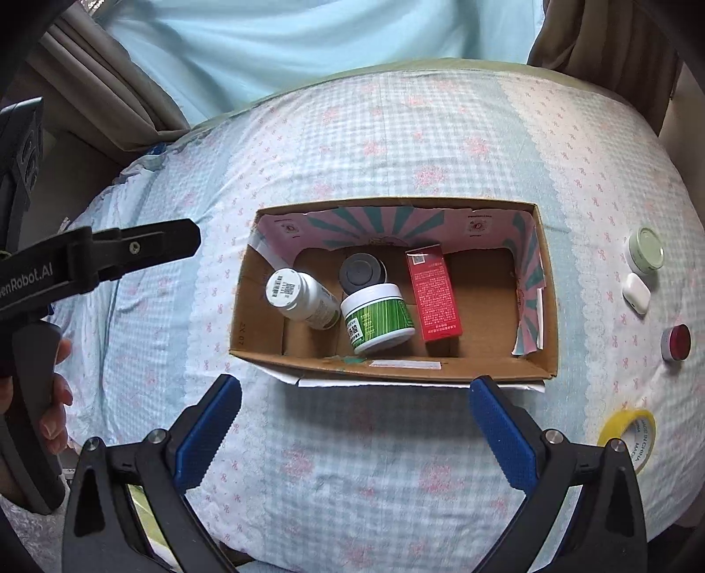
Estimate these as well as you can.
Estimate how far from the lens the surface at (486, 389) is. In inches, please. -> 3.9 in
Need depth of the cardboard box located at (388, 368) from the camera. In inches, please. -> 8.9 in
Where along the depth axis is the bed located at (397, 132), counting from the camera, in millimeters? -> 392 mm
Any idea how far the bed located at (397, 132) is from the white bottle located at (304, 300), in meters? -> 0.342 m
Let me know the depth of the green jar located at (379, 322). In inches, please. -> 10.1 in
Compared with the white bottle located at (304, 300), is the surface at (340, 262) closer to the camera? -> no
